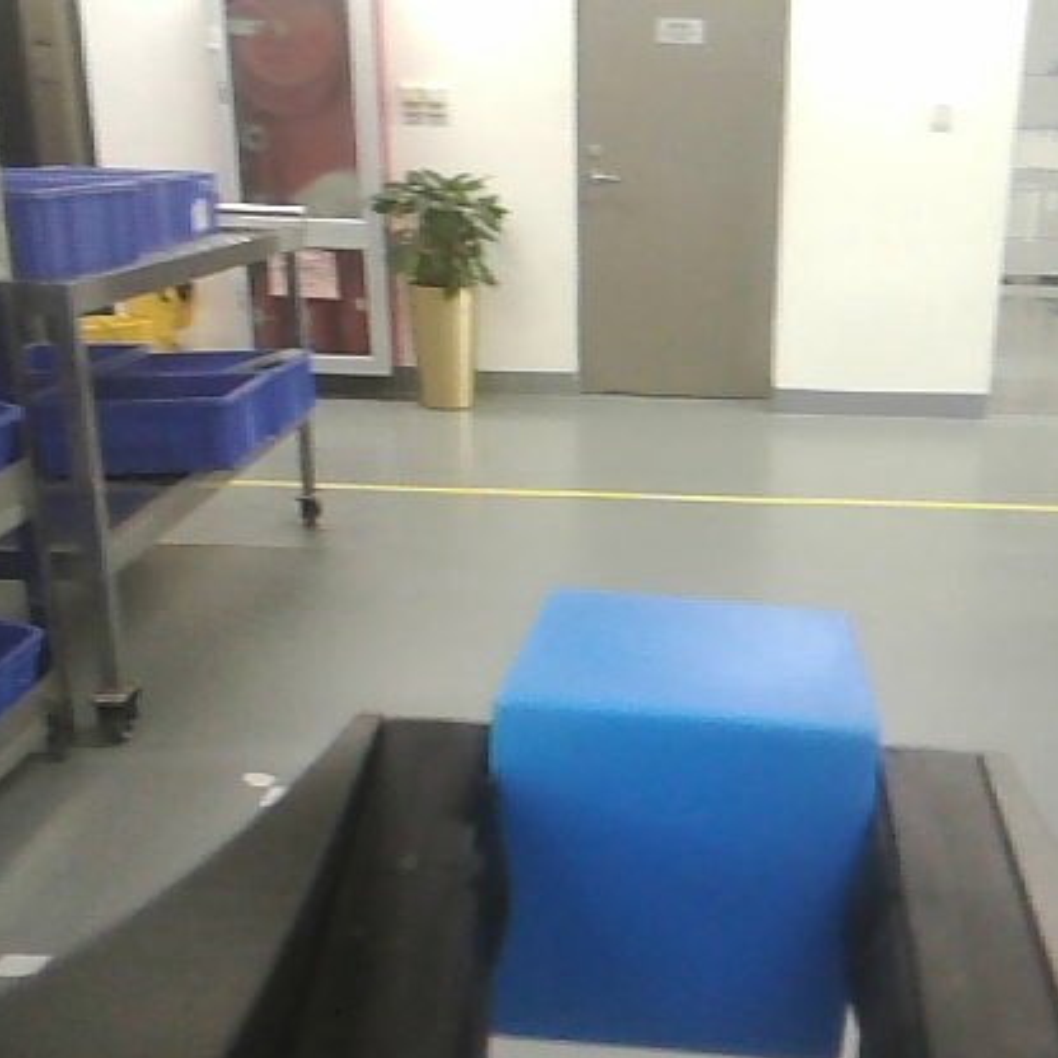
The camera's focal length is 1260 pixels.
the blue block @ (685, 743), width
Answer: Around 0.030m across.
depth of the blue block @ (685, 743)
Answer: Around 0.104m.
